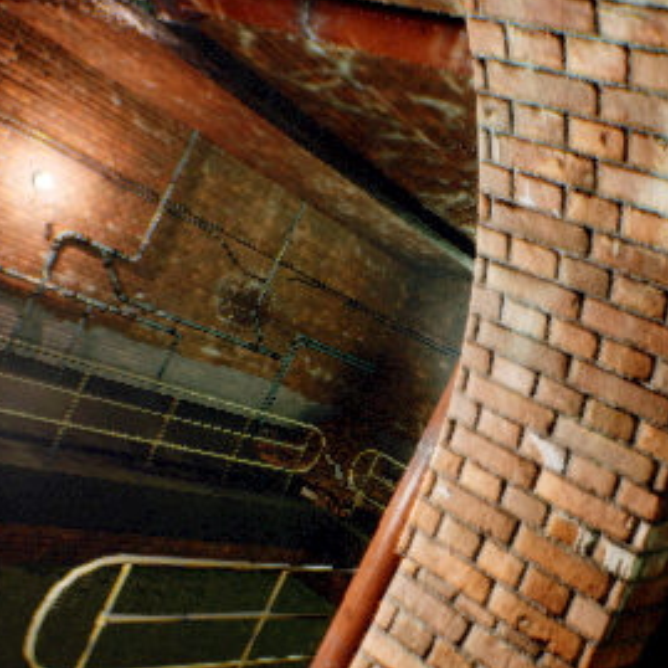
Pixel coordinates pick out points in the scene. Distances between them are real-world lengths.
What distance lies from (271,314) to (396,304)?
3017mm

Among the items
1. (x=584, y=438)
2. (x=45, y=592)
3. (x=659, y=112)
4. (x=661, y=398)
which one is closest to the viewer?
(x=659, y=112)

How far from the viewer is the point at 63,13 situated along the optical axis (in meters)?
9.91

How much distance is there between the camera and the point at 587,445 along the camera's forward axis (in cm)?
194

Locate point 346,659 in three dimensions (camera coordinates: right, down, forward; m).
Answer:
(0.05, 1.18, 2.79)

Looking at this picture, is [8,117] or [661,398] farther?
[8,117]

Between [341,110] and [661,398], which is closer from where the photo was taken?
[661,398]

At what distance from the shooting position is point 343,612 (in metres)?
2.84

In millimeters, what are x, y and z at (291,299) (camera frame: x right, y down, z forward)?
(-582, -508, 14413)

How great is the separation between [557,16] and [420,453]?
5.28 ft

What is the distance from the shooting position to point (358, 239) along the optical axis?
1498 centimetres

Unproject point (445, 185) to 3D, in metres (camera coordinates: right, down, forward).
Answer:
(1.12, -1.37, 7.68)

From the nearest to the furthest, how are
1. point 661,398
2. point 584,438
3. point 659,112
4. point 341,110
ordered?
point 659,112, point 661,398, point 584,438, point 341,110

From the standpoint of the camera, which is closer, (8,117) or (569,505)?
(569,505)

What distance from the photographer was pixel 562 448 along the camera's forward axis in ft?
6.55

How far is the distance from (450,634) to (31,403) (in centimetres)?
1004

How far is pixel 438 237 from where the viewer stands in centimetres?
899

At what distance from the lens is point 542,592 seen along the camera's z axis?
199cm

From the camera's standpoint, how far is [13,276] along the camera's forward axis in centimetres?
1127

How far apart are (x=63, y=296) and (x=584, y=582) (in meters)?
10.8

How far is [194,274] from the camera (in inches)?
513

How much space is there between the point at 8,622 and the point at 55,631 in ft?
2.23

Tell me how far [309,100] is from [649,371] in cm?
554
